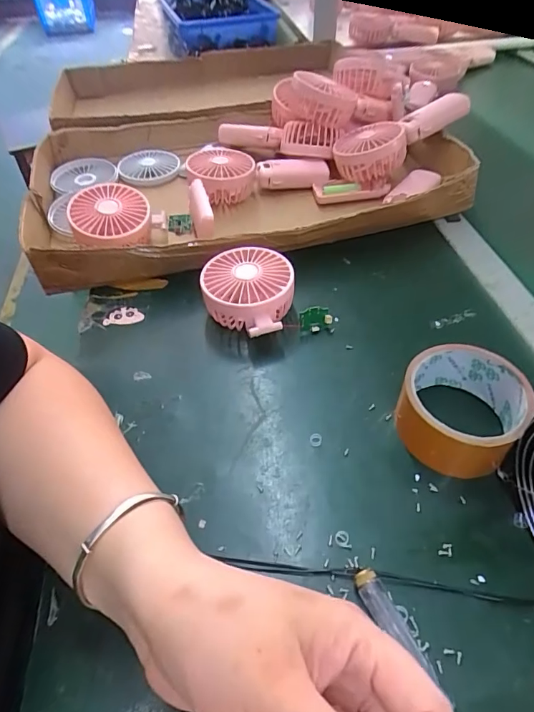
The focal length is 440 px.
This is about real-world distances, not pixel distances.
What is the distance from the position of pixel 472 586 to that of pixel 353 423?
0.435 ft

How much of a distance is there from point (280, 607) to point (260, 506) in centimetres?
13.8

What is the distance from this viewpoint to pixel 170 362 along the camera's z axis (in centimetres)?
40.6

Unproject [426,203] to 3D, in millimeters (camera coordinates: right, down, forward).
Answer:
(180, -172, 498)

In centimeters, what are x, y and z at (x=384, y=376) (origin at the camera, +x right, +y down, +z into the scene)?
(10.2, 1.8, 38.5)

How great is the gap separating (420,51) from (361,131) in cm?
48.5

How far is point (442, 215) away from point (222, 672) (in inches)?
20.34

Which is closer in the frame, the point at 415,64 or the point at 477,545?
the point at 477,545

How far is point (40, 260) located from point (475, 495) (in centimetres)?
44.0

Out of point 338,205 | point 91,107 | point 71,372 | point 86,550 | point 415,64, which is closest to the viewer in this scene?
point 86,550

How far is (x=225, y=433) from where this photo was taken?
35.6cm

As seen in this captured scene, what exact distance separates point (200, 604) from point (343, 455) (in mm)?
182

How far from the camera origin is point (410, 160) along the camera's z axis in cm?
61.0

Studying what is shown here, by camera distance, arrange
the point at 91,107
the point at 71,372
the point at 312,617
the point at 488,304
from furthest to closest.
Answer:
1. the point at 91,107
2. the point at 488,304
3. the point at 71,372
4. the point at 312,617

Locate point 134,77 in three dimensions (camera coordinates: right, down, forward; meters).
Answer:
(-0.232, -0.487, 0.773)

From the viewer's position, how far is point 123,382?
1.276 feet

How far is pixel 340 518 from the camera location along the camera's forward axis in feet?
0.998

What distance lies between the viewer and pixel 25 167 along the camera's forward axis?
1.252 m

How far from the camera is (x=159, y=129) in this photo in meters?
0.631

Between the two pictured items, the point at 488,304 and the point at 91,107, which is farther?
the point at 91,107

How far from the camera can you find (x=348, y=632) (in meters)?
0.178

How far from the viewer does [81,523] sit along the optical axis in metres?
0.233

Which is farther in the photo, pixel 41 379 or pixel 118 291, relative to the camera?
pixel 118 291
